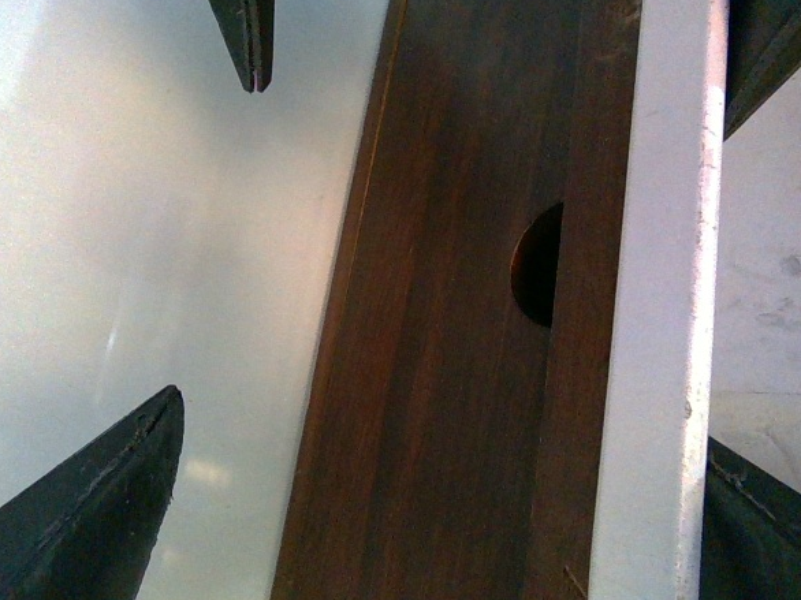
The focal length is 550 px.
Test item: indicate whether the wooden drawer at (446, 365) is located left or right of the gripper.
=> right
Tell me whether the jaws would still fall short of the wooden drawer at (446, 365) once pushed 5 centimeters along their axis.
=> Yes
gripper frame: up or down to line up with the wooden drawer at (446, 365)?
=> Down
